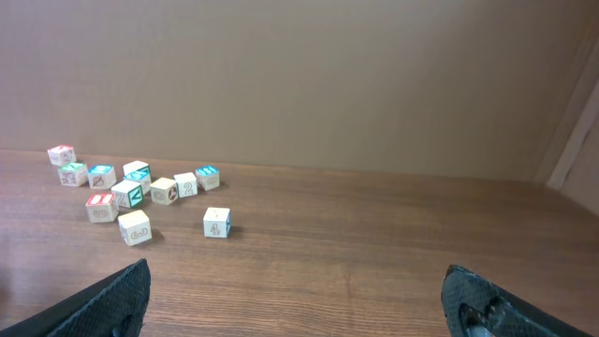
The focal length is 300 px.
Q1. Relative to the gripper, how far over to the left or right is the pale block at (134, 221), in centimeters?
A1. 20.8 centimeters left

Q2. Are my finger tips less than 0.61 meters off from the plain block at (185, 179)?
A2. yes

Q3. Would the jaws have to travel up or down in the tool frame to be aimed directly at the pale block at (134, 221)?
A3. down

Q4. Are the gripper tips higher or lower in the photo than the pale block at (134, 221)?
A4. lower

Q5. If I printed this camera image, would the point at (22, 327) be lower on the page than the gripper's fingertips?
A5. yes

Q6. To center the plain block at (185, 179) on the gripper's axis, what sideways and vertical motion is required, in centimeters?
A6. 18.4 centimeters left, then 15.3 centimeters down

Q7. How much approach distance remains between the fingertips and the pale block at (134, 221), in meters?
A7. 0.247 meters

